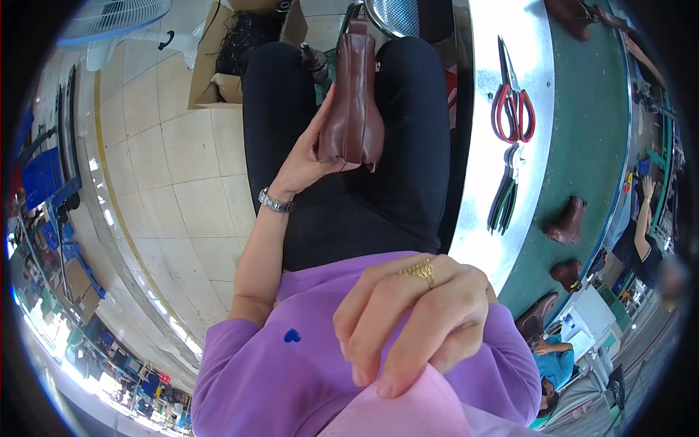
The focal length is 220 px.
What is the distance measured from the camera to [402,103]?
0.28m

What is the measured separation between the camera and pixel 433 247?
0.40 metres

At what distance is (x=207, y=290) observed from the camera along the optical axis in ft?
4.93

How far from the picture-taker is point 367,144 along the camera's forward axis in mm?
199

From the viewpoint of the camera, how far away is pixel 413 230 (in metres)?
0.36

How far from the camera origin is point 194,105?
559 mm

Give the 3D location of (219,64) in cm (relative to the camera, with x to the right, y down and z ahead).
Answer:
(-47.9, -57.2, 56.1)

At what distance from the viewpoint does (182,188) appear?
1.06 metres

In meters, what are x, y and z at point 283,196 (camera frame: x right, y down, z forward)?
(-0.093, -0.034, 0.303)

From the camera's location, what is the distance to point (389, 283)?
0.10m

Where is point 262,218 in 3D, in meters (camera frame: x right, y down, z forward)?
(-0.130, -0.004, 0.312)

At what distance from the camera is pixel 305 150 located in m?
0.28
